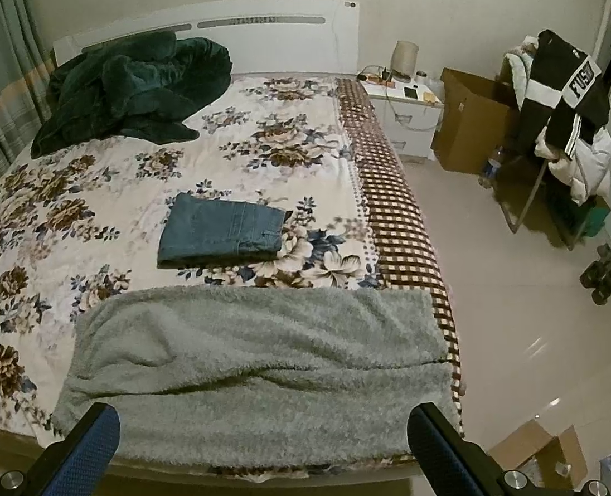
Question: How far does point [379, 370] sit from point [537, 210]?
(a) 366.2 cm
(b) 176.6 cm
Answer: (b) 176.6 cm

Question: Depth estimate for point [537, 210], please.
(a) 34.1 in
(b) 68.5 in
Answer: (b) 68.5 in

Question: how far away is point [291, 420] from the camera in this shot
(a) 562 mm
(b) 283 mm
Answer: (a) 562 mm

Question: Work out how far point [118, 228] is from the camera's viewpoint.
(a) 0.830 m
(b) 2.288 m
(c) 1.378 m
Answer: (a) 0.830 m

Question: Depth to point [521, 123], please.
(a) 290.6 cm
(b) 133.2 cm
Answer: (b) 133.2 cm

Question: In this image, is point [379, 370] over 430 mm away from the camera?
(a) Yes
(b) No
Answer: (a) Yes

